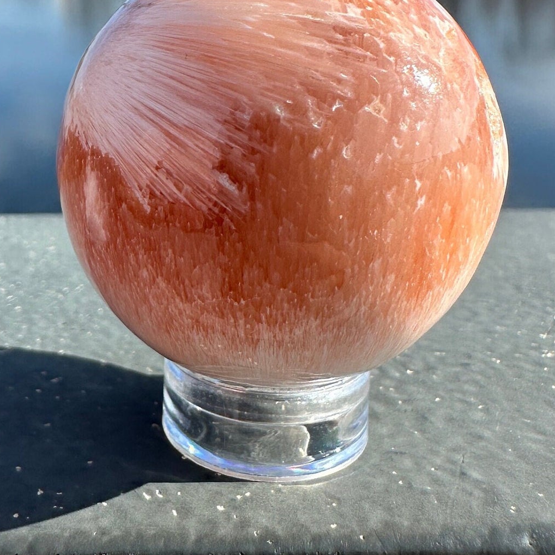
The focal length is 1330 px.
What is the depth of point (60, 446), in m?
0.173
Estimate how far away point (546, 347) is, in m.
0.207
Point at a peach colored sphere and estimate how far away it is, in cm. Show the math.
Pixel: (282, 163)
Edge pixels: (68, 221), (496, 103)
Apparent span = √((496 - 68)² + (221 - 103)²) = 444 px
Real span ≈ 5.1 cm
Depth = focal length × real span / apparent span = 1330 × 5.1 / 444 = 15.3 cm
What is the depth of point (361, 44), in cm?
15.2
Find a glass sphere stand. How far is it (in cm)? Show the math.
Pixel: (266, 425)
Edge pixels: (164, 418), (366, 430)
Apparent span = √((366 - 164)² + (430 - 418)²) = 202 px
Real span ≈ 2.6 cm
Depth = focal length × real span / apparent span = 1330 × 2.6 / 202 = 17.1 cm
